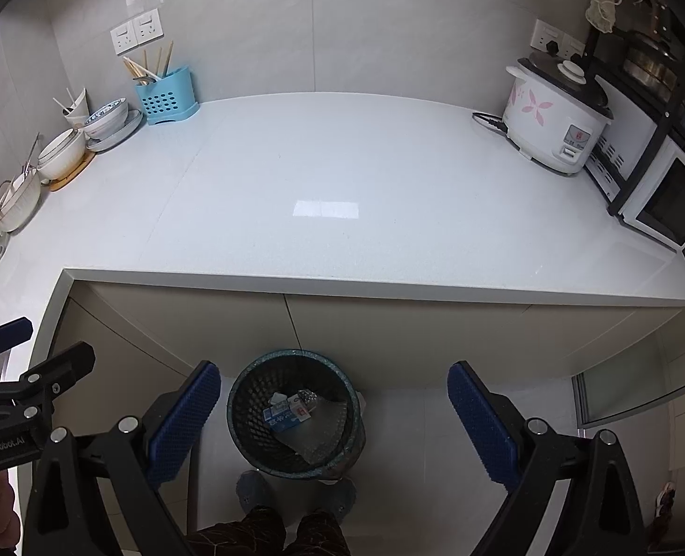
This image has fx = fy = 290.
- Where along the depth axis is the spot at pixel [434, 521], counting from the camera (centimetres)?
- 75.5 centimetres
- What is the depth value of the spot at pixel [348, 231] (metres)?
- 0.370 metres
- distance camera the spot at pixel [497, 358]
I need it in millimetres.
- 613 millimetres
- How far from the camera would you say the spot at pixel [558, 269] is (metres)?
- 0.349 metres
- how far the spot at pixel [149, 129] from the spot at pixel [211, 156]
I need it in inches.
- 13.4 inches
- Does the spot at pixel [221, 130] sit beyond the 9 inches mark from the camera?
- yes
